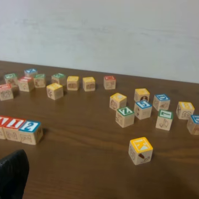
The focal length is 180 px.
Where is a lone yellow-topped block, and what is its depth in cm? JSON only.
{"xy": [140, 150], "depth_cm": 28.9}
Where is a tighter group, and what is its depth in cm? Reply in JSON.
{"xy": [162, 102], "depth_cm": 43.0}
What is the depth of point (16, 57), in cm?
66.3
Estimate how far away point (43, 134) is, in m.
0.353
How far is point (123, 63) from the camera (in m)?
0.609
